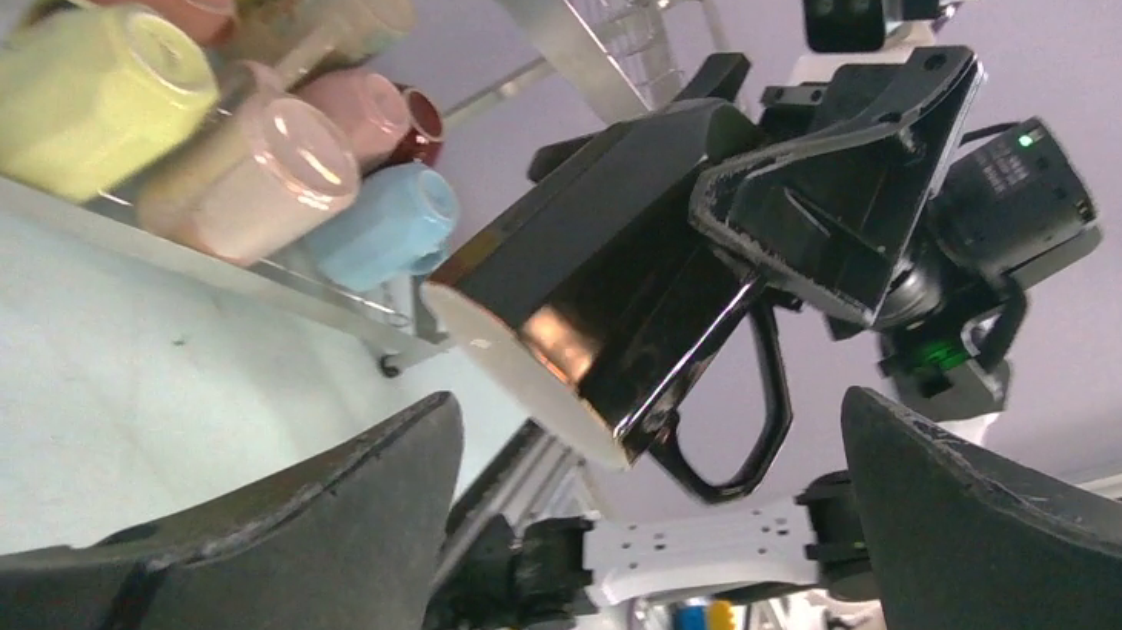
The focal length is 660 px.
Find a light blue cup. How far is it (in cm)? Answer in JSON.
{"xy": [381, 240], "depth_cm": 53.8}
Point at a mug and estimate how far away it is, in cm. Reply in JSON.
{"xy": [106, 76], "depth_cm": 33.4}
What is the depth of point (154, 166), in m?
0.41
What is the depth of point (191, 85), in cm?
36.6
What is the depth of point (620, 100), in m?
0.41
